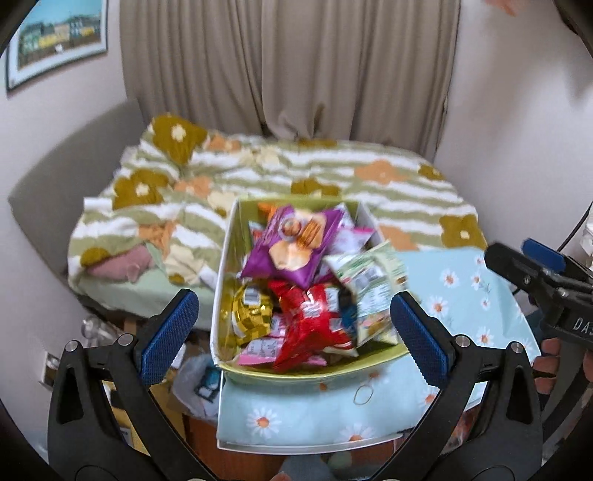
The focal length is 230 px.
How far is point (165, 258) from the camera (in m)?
0.66
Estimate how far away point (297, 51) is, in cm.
100.0
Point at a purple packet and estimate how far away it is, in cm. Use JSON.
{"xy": [295, 239], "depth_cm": 28.5}
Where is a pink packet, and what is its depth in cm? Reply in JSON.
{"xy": [262, 349], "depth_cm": 27.7}
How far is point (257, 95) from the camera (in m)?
1.18
